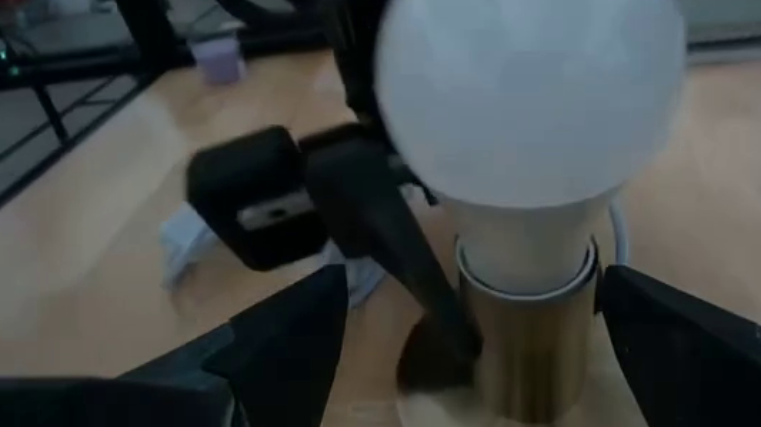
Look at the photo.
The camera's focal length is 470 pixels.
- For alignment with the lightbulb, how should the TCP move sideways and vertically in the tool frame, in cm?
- Right: 0.7 centimetres and up: 5.3 centimetres.
